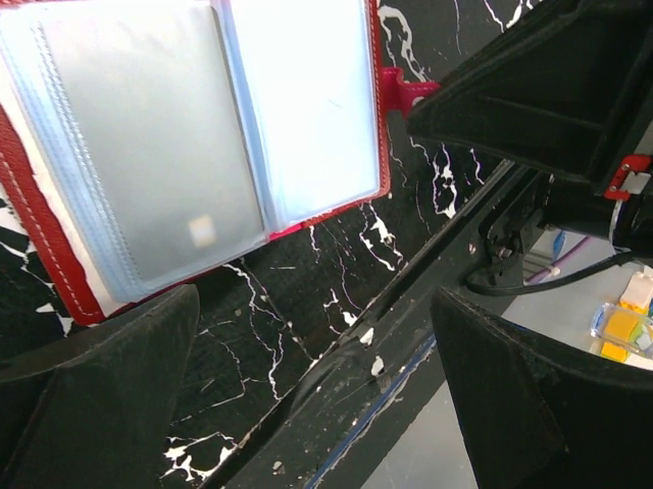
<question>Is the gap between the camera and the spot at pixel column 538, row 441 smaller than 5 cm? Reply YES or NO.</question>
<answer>NO</answer>
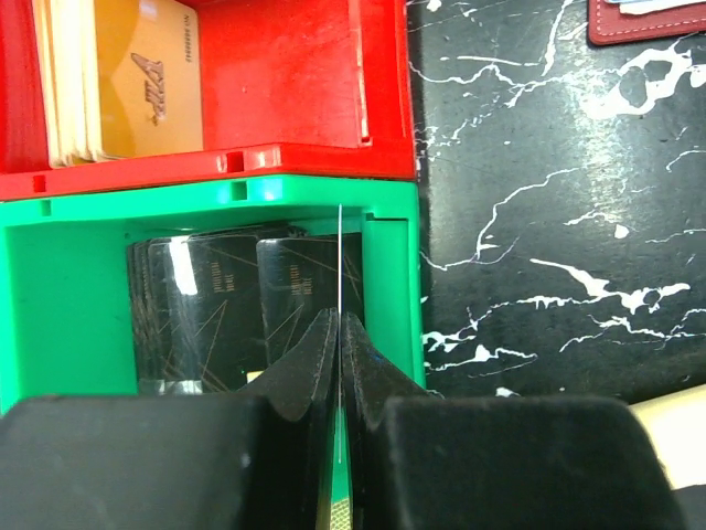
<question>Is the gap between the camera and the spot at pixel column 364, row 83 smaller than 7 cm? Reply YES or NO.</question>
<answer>NO</answer>
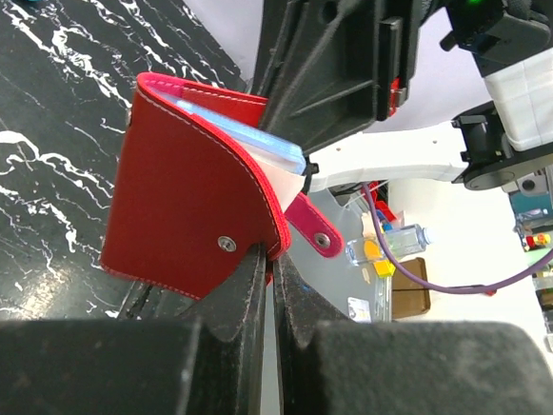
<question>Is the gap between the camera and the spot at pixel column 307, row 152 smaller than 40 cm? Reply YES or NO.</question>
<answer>YES</answer>
